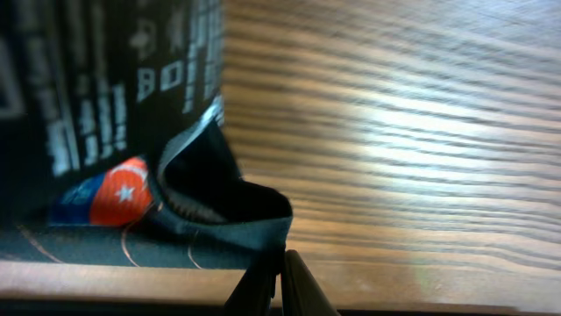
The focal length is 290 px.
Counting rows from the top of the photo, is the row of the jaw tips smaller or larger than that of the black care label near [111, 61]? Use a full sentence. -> The row number is larger for the jaw tips.
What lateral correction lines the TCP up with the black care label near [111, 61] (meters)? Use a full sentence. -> Measured left/right from the fingertips, the black care label near [111, 61] sits 0.05 meters left.
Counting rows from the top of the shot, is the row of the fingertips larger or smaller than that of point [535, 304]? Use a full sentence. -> The row number is smaller for the fingertips.
